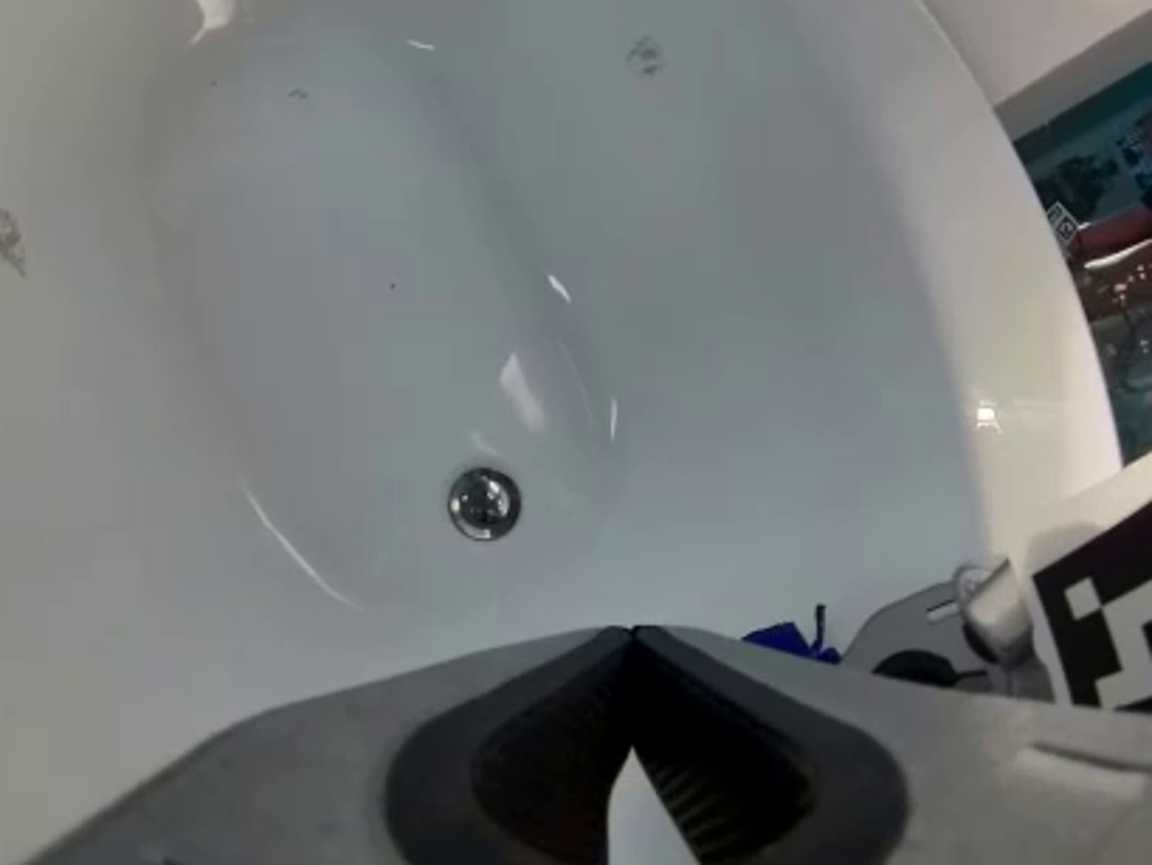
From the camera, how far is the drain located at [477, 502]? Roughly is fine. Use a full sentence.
Along the camera's viewing axis, the drain located at [477, 502] is 37 cm out.
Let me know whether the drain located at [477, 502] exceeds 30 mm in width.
Yes
